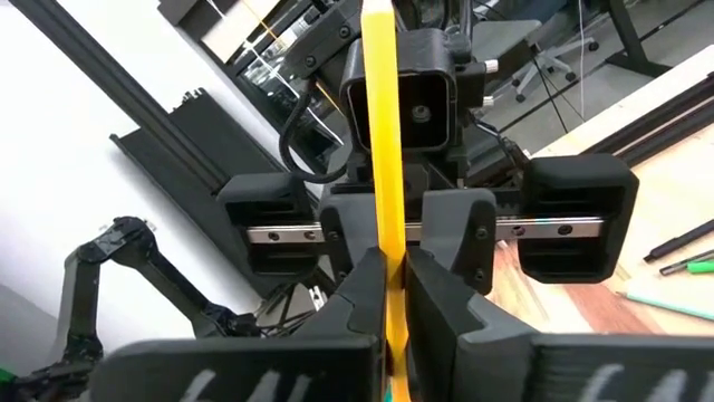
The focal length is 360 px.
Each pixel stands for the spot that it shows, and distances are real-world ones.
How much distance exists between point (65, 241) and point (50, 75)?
4.172 feet

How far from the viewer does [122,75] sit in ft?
1.68

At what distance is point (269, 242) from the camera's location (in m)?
0.18

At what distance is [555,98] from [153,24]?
3.51 meters

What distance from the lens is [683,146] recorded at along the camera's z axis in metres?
0.49

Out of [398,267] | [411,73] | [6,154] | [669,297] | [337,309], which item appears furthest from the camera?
[6,154]

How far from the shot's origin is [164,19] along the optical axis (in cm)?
334.1

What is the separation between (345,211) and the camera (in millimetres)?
164

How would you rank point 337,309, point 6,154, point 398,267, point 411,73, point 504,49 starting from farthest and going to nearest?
point 6,154, point 504,49, point 411,73, point 398,267, point 337,309

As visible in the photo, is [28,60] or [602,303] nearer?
[602,303]

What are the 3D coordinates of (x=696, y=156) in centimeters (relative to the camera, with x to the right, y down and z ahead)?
(43.4, -5.8, 46.6)

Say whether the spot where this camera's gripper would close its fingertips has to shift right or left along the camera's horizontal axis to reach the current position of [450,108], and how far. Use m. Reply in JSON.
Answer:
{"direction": "right", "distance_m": 0.027}

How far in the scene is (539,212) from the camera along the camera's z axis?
17.3 cm

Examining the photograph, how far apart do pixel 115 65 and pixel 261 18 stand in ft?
10.76

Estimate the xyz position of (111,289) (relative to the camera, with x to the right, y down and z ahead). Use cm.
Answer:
(-199.1, 69.5, 283.1)

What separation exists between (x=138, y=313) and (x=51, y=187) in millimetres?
1149

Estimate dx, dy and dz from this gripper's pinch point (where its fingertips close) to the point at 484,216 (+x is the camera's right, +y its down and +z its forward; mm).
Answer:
(39, -13, 39)

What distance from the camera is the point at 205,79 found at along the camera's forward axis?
3.47 meters

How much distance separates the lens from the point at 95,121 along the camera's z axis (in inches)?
112.32

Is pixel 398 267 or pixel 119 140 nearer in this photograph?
pixel 398 267

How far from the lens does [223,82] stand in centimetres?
353.9

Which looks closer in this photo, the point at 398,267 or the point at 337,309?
the point at 337,309

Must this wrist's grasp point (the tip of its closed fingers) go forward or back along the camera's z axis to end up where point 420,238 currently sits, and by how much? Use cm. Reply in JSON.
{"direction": "forward", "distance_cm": 5.1}

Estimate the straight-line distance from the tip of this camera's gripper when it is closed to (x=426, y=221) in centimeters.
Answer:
4.5

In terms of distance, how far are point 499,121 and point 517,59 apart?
2214mm

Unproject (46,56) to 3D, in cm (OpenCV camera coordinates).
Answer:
(-241.4, -110.7, 273.1)

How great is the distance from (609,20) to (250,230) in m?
3.69
